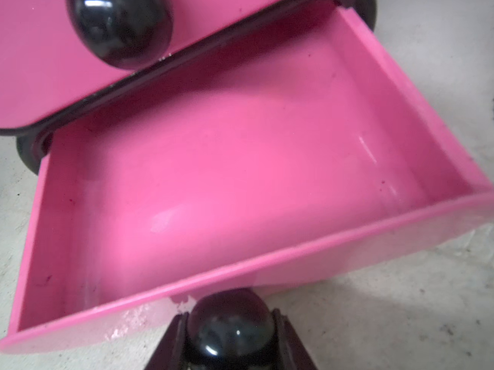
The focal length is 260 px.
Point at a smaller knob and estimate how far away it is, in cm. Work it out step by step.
Position in the image: (119, 11)
Edge pixels: (69, 15), (171, 15)
Apparent size = 171 - 69 = 102 px
True size ~ 2.9 cm
Depth = focal length * true size / apparent size = 260 * 2.9 / 102 = 7.4 cm
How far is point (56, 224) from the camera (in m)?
0.13
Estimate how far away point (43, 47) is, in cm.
9.4
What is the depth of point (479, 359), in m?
0.09
